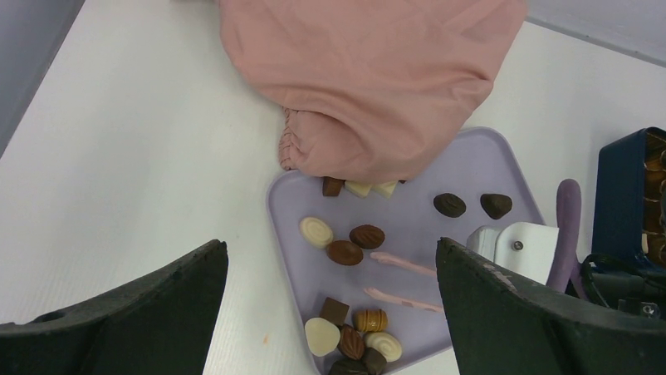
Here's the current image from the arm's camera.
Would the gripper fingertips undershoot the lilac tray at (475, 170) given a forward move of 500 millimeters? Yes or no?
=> No
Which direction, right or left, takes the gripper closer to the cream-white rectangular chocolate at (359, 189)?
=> Right
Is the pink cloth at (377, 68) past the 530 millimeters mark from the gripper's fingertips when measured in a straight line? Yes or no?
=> No
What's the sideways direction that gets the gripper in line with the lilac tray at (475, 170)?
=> Right
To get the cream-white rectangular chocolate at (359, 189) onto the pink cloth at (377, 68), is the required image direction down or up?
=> Up
